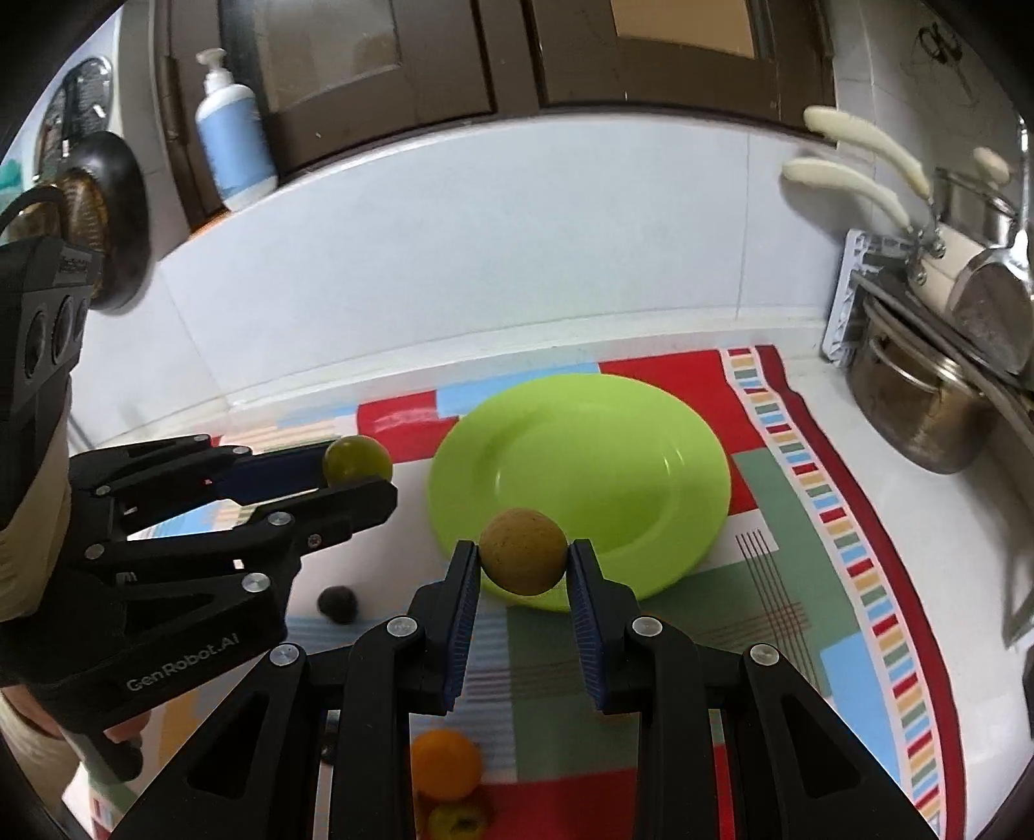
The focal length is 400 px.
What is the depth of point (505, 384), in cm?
37.0
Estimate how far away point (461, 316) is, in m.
0.349
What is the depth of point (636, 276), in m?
0.331
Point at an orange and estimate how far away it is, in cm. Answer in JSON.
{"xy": [443, 759], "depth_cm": 13.9}
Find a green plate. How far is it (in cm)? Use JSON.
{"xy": [615, 459], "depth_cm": 29.9}
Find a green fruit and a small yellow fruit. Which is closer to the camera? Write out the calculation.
Green fruit: at (357, 456), depth: about 14.4 cm
Small yellow fruit: at (522, 546), depth: about 10.9 cm
Depths: 10.9 < 14.4
Answer: small yellow fruit
